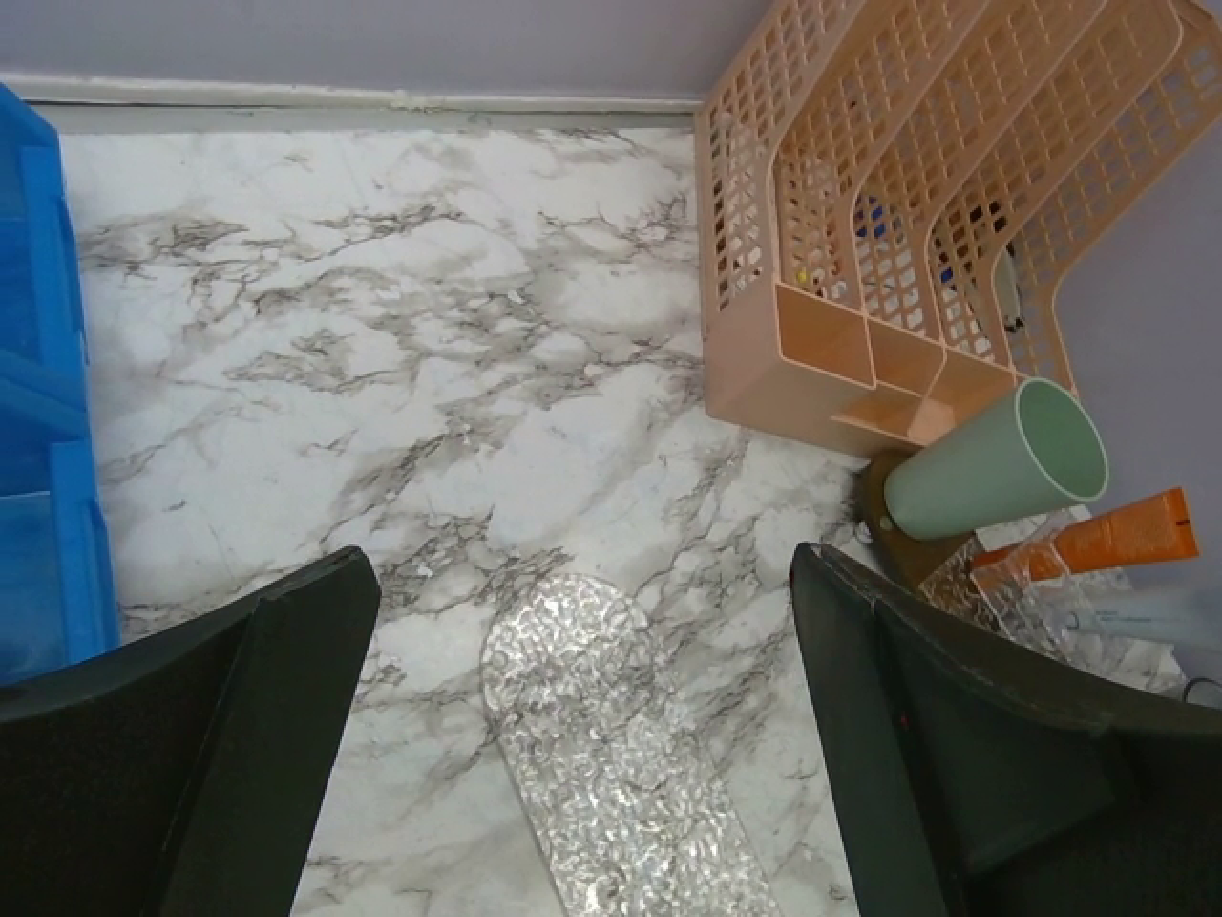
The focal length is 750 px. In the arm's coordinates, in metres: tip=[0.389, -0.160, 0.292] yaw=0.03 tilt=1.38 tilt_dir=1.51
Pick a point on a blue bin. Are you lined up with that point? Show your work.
Blue bin: pixel (62, 581)
Going straight down, the gripper lands at: (357, 738)
Error right in the image ≈ -0.129 m
Error up in the image ≈ 0.044 m
Image right, in the arm's axes = (cos(yaw), sin(yaw)) = (cos(0.03), sin(0.03)) = (1.000, 0.030)
Image up, in the arm's axes = (-sin(yaw), cos(yaw)) = (-0.030, 1.000)
Move = error right × image right + error up × image up = -0.129 × (1.000, 0.030) + 0.044 × (-0.030, 1.000) = (-0.130, 0.040) m
Goal = tip + move = (0.389, -0.160) + (-0.130, 0.040) = (0.259, -0.120) m
Length of the move = √((-0.130)² + 0.040²) = 0.136 m
Lined up (within 0.02 m)? 0.136 ≥ 0.02, so no
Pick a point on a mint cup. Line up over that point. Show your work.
Mint cup: pixel (1028, 457)
Going straight down, the gripper lands at: (357, 738)
Error right in the image ≈ 0.344 m
Error up in the image ≈ 0.160 m
Image right, in the arm's axes = (cos(yaw), sin(yaw)) = (cos(0.03), sin(0.03)) = (1.000, 0.030)
Image up, in the arm's axes = (-sin(yaw), cos(yaw)) = (-0.030, 1.000)
Move = error right × image right + error up × image up = 0.344 × (1.000, 0.030) + 0.160 × (-0.030, 1.000) = (0.339, 0.170) m
Goal = tip + move = (0.389, -0.160) + (0.339, 0.170) = (0.728, 0.010) m
Length of the move = √(0.339² + 0.170²) = 0.379 m
Already lined up (within 0.02 m)? 0.379 ≥ 0.02, so no
